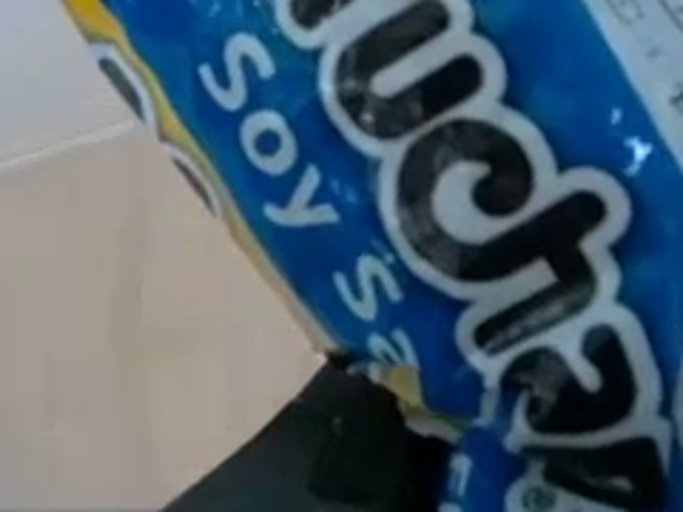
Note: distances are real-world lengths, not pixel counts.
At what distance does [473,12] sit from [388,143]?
0.41 inches

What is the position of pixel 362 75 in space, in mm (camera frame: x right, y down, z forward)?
(2, -12, 62)

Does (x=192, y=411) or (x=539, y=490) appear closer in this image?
(x=539, y=490)

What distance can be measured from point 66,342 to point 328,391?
0.165 m

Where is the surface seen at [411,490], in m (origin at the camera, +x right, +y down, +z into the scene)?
(0.005, 0.017, 0.068)

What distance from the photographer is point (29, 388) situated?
0.755 ft

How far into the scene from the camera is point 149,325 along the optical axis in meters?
0.226

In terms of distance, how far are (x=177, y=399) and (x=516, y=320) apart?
0.172m

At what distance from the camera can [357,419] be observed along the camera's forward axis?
0.073 m

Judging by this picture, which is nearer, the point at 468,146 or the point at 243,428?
the point at 468,146

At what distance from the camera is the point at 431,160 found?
0.202 ft

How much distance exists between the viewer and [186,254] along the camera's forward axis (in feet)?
0.744

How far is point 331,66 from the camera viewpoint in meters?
0.063

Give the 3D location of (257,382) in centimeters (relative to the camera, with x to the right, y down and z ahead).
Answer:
(-1.9, 2.9, 22.0)

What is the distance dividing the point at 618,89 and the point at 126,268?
18.4 cm

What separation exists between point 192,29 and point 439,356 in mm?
29

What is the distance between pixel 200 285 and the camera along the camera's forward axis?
0.225 m

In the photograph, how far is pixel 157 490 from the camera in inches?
8.73

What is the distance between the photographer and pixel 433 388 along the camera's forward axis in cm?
6.5

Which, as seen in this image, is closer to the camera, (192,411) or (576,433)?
(576,433)

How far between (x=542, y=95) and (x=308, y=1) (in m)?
0.017
